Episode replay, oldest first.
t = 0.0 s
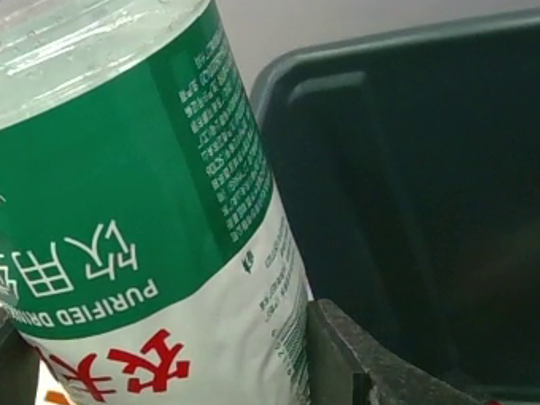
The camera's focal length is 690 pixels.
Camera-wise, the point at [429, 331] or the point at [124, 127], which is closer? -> The point at [124, 127]
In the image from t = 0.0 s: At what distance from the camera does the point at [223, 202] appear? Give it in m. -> ~0.114 m
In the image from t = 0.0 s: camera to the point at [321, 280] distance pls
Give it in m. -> ~0.368 m
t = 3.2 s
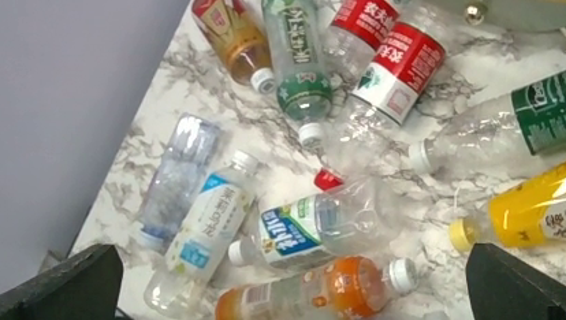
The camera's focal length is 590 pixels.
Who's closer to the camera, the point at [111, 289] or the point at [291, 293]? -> The point at [111, 289]
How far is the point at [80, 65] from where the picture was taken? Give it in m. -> ~0.885 m
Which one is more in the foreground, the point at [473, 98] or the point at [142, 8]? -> The point at [473, 98]
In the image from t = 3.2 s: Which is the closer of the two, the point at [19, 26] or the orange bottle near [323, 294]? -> The orange bottle near [323, 294]
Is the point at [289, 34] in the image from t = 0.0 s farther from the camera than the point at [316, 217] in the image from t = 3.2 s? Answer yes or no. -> No
